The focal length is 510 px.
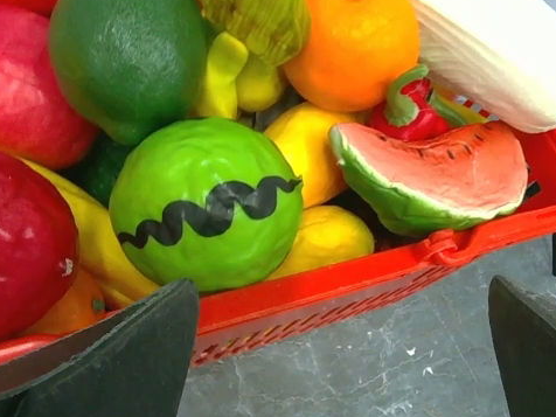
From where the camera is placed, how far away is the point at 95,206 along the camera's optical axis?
25.0cm

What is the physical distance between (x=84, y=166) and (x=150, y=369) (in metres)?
0.185

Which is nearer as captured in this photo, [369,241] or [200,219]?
[200,219]

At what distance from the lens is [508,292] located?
0.123m

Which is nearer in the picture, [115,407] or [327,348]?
[115,407]

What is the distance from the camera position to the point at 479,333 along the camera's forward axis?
507 mm

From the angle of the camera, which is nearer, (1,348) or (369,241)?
(1,348)

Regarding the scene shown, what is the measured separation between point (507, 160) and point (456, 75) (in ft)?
0.201

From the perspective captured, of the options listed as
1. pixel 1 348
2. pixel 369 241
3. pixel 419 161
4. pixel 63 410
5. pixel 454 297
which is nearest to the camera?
pixel 63 410

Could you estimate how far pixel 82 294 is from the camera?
230 millimetres

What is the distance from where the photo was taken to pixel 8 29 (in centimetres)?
24.7

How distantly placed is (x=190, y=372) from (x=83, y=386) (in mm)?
354

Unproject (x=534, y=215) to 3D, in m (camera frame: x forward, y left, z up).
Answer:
(0.276, -0.149, -0.004)

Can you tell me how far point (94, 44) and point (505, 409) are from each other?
18.69 inches

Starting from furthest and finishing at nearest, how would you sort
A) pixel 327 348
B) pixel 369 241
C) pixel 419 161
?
1. pixel 327 348
2. pixel 369 241
3. pixel 419 161

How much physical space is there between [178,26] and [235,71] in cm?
4.1

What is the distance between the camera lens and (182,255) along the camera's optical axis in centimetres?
20.2

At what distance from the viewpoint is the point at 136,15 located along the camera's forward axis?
0.213 metres

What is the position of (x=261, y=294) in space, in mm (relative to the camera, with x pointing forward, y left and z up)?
(222, 7, -38)

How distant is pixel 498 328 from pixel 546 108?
19.7 cm

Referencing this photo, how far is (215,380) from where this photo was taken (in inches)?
16.77

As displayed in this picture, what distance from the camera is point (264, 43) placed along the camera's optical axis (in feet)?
0.775

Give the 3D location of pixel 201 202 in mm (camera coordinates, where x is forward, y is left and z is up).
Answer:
(198, 28, 2)
